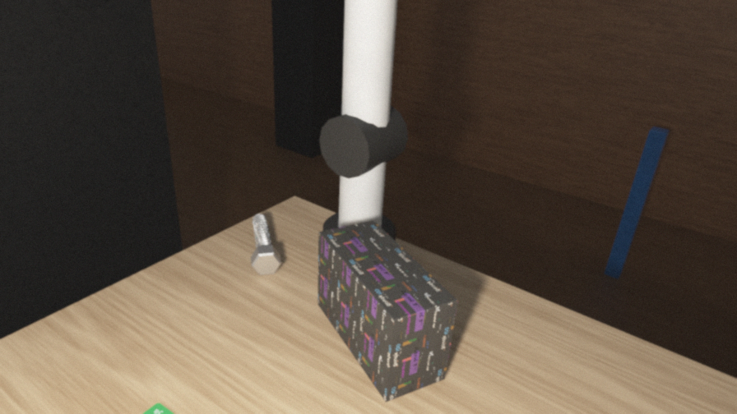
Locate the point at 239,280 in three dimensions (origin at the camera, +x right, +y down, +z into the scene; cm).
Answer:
(-15.4, 8.8, 64.1)

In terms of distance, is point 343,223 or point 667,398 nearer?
point 667,398

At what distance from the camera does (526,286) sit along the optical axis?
84.35 inches

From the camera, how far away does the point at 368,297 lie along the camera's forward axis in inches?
18.96

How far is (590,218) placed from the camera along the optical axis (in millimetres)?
2692

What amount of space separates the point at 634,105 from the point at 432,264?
2.31 meters

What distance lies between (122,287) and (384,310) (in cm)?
33.8

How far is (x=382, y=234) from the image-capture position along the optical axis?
0.56m

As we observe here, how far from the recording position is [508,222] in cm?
260.7

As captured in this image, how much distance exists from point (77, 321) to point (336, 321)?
0.27 metres

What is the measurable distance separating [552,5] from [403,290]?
254.4 cm

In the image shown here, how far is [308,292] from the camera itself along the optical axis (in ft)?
2.06

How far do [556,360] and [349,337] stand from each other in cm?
21.5

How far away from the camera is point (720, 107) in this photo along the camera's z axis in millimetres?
2387

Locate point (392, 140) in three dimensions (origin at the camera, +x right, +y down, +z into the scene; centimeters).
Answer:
(2.9, -7.9, 63.2)

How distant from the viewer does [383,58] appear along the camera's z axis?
58.0cm

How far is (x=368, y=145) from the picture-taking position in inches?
23.44

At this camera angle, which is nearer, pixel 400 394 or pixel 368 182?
pixel 400 394

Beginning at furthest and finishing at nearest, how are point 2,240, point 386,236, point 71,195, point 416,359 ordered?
point 71,195, point 2,240, point 386,236, point 416,359

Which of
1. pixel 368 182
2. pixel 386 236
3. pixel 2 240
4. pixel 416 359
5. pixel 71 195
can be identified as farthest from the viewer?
pixel 71 195

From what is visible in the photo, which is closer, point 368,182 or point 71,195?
point 368,182

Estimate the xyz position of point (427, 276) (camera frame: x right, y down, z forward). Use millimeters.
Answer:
(55, 65, 502)

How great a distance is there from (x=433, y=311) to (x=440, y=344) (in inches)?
1.75
